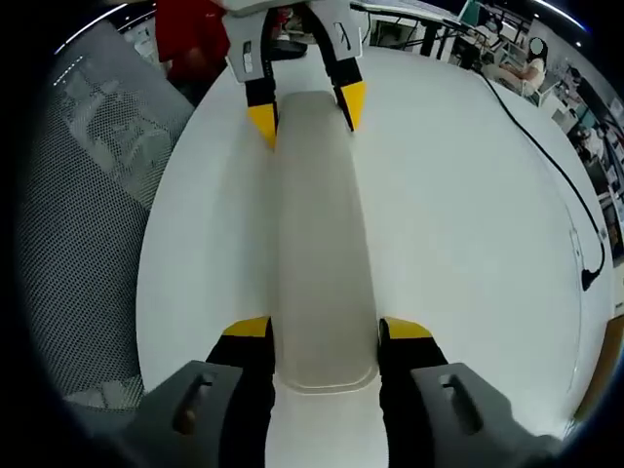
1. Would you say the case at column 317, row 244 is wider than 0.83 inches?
Yes.
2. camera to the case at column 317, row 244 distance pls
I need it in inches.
Approximately 4.3 inches.
